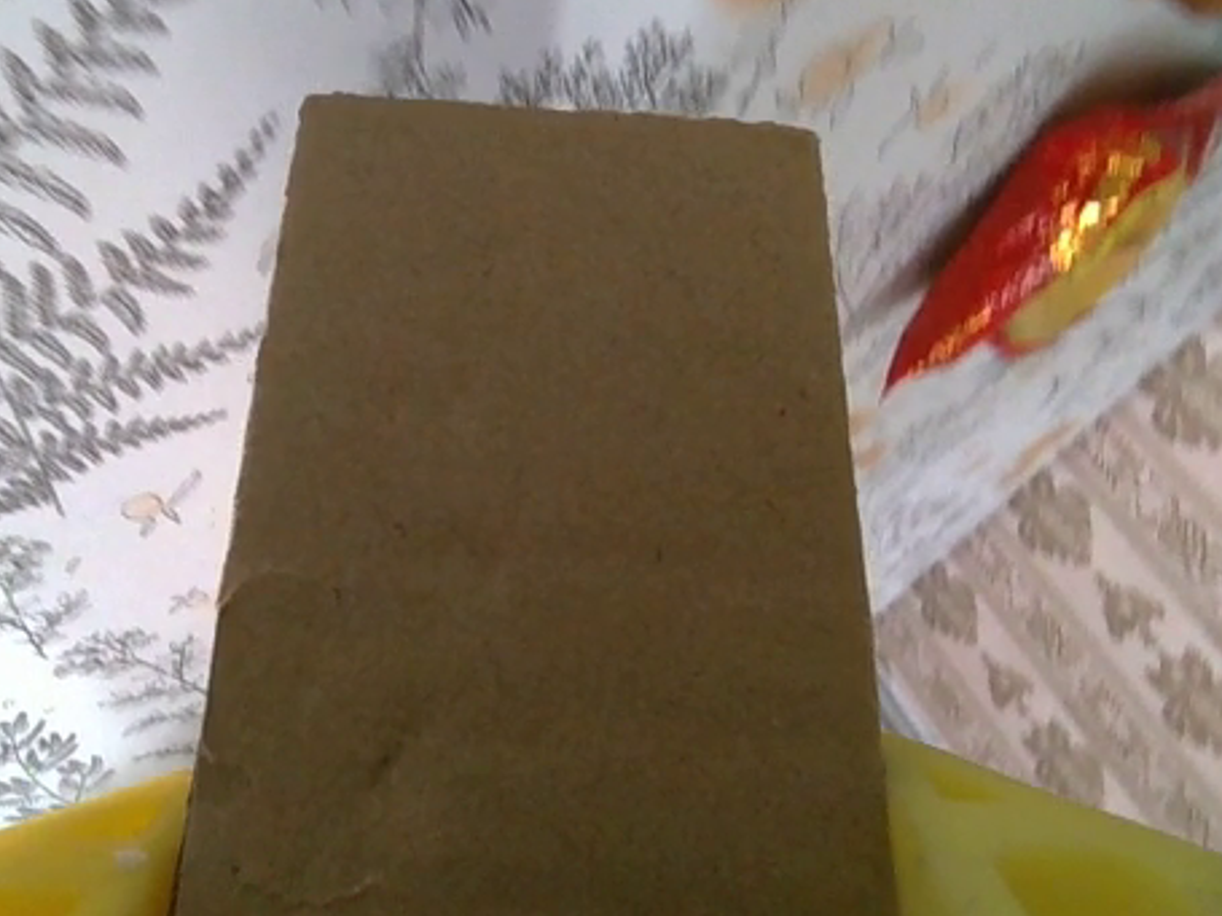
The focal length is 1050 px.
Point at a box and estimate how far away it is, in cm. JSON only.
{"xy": [538, 804], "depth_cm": 7.6}
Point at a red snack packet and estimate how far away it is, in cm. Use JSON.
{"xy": [1089, 194], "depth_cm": 24.7}
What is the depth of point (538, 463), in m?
0.09
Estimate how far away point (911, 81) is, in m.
0.21
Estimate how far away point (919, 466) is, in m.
0.48
